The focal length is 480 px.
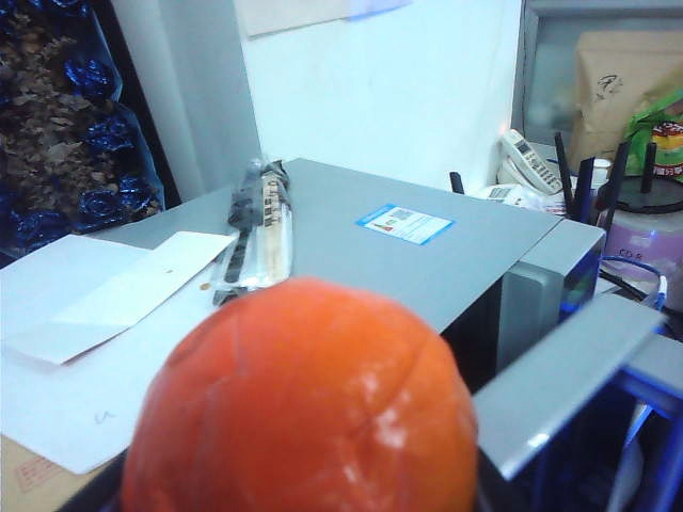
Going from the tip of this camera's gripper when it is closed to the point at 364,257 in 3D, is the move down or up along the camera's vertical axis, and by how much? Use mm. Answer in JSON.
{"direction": "up", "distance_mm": 38}

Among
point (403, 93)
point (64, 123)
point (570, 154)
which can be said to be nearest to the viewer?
point (64, 123)

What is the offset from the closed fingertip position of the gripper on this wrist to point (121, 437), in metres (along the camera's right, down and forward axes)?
(-0.090, 0.040, 0.115)

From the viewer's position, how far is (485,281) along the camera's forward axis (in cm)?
29.8

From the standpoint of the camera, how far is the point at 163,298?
299 mm

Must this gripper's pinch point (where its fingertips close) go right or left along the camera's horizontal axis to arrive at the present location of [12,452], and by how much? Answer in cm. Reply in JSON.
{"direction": "left", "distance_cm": 13.5}

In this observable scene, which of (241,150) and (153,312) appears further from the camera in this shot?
(241,150)

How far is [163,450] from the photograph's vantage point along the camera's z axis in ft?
0.270

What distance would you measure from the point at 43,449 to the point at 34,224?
1.209ft

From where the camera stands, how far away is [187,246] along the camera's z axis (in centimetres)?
34.9

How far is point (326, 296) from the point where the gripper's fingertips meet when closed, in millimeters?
31

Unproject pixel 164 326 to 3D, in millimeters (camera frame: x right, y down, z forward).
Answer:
(-106, 40, 276)

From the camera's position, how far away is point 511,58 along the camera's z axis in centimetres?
92.1

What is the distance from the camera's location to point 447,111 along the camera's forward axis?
84.0 centimetres

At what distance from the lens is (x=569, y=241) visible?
13.14 inches

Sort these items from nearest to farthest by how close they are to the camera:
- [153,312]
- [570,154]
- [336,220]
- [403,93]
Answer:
[153,312]
[336,220]
[403,93]
[570,154]

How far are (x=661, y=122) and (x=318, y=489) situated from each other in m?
0.926

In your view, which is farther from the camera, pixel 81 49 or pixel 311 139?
pixel 311 139

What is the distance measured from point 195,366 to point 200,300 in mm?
217

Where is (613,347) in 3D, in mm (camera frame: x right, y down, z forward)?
(120, 41, 223)

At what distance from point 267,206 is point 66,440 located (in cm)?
21.8

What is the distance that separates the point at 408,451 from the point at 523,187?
93.8cm

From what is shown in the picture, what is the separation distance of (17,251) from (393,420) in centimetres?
53.9

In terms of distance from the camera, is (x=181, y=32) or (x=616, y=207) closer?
(x=181, y=32)

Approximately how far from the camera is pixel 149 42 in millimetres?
655

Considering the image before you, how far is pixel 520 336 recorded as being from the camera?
330 mm

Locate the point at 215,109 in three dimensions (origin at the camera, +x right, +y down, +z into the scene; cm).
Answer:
(-18.1, -19.8, 65.0)
